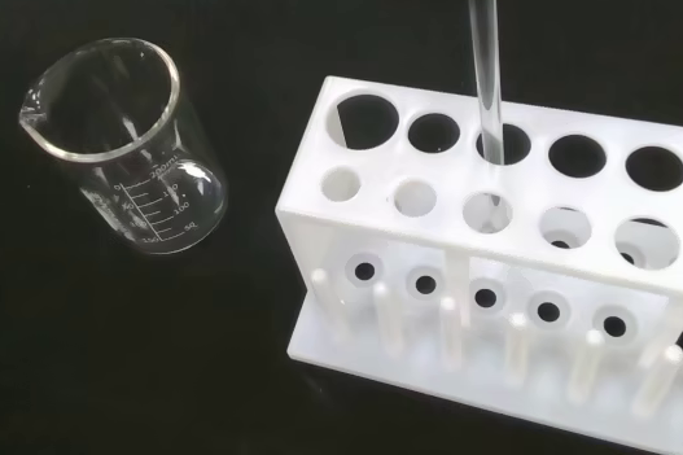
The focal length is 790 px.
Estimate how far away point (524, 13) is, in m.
0.470
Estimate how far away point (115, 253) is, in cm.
41.5
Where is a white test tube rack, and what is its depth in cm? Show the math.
Location: (447, 296)
Edges: (501, 412), (545, 109)
Apparent span = sqrt((545 - 501)^2 + (412 - 109)^2) = 306 px
True span: about 13.1 cm
Depth = focal length * true span / apparent span = 790 * 13.1 / 306 = 33.8 cm
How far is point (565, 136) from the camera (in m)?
0.316
